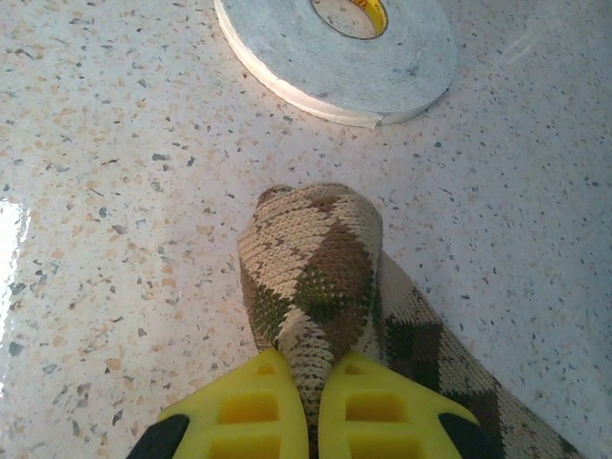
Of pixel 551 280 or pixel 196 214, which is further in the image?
pixel 551 280

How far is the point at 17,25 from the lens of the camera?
13.1 cm

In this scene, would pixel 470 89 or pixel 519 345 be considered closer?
pixel 519 345

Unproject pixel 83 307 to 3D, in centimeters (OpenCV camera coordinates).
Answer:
(-6.5, 2.1, 10.7)

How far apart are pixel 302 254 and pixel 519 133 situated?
0.580 ft

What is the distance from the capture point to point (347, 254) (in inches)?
3.41

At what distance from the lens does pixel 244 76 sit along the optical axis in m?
0.156

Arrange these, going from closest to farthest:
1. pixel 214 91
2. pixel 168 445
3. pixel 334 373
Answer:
1. pixel 168 445
2. pixel 334 373
3. pixel 214 91

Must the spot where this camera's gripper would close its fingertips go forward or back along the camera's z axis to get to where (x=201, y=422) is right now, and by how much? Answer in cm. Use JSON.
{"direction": "back", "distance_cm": 3.2}

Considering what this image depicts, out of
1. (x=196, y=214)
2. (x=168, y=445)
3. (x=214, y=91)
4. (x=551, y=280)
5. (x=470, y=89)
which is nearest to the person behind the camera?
(x=168, y=445)

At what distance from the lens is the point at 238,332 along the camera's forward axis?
0.119 meters

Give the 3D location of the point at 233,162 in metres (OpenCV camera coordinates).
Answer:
(-0.027, -0.027, 0.140)

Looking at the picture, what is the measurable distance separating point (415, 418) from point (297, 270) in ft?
0.121

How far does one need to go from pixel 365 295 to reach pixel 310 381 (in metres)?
0.023

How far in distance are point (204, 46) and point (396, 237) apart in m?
0.112

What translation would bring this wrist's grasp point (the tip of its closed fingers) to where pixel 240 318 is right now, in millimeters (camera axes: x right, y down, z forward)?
(-23, -7, 28)

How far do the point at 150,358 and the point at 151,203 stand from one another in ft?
0.162

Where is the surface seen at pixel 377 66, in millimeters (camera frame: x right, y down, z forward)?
(32, -76, 169)

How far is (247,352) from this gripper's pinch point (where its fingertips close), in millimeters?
32

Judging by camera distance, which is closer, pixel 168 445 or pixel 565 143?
pixel 168 445

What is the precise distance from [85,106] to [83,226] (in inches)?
1.76

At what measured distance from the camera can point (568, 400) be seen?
15.1cm

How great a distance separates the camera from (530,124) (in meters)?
0.209

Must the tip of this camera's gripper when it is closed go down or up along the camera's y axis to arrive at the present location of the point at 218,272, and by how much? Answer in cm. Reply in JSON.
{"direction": "up", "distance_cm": 2.2}

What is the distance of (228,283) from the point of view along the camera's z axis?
0.123m

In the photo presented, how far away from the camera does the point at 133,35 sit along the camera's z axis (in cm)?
14.5

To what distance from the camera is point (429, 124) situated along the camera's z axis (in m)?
0.182
